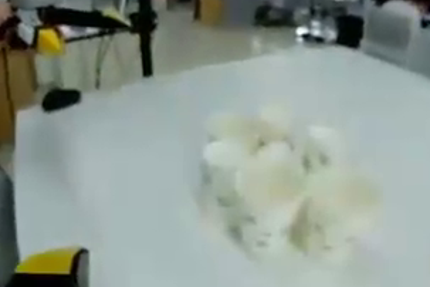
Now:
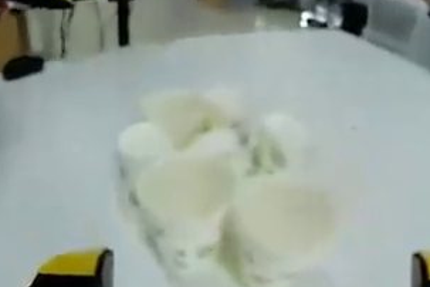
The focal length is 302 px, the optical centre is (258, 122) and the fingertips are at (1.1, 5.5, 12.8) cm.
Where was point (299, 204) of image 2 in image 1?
[353, 185]
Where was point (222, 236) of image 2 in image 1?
[297, 218]
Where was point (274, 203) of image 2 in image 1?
[336, 186]
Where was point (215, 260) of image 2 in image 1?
[288, 239]
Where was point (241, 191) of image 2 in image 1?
[310, 181]
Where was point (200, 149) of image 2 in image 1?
[267, 157]
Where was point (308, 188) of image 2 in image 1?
[357, 176]
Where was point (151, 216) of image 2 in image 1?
[247, 208]
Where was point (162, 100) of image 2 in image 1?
[225, 121]
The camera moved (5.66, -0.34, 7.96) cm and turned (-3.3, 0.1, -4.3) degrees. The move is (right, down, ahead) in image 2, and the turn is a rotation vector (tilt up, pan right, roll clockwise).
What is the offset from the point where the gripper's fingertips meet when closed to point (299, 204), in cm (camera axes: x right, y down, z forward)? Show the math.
Same point in image 1: (353, 185)
Lens distortion: too large to triangulate
Estimated depth ≈ 20.1 cm
Right of the camera ≈ 2.8 cm
Down from the camera ≈ 5.6 cm
From the fingertips = (right, down, depth) − fingertips = (2.8, 5.6, 20.1) − (1.1, 5.5, 12.8) = (1.7, 0.1, 7.3) cm
Would the fingertips close on that exact spot? no
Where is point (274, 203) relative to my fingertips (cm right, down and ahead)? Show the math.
Same point in image 1: (336, 186)
Lens distortion: small
Without the rotation = (336, 186) rotated by (3.3, -0.1, 4.3) degrees = (330, 174)
Parallax in x = 330 − 274 = 56 px
Pixels from centre = 330 − 258 = 72 px
Depth = (focal length × move right − pixels from centre × move ahead) / parallax = (302 × 5.66 − 72 × 7.96) / 56 = (1709.32 − 573.12) / 56 = 1136.2 / 56 = 20.3 cm
Right of the camera = (x − centre x) × depth / focal length = (274 − 258) × 20.3 / 302 = 1.1 cm
Down from the camera = (y − centre y) × depth / focal length = (203 − 122) × 20.3 / 302 = 5.4 cm
From the fingertips = (right, down, depth) − fingertips = (1.1, 5.4, 20.3) − (1.1, 5.5, 12.8) = (0.0, -0.1, 7.5) cm
Would the fingertips close on that exact spot? no
